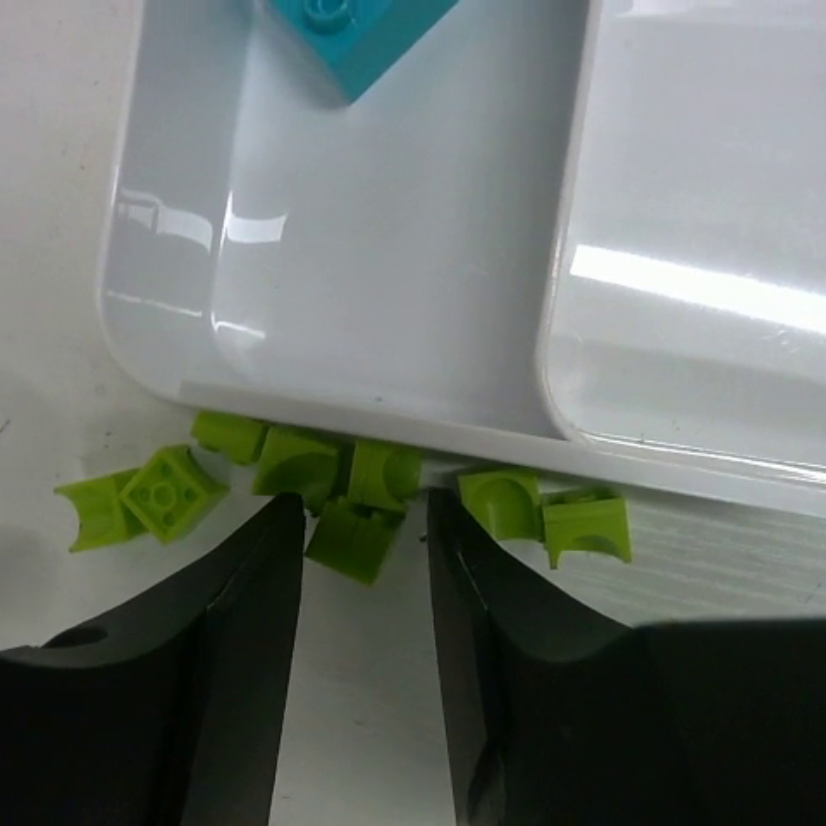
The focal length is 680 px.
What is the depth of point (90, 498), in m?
0.16
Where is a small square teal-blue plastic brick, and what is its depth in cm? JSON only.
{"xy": [360, 35], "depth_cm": 13.0}
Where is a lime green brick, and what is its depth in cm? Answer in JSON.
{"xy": [169, 494], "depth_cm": 15.3}
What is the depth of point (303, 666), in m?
0.16
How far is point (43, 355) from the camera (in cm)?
16.8
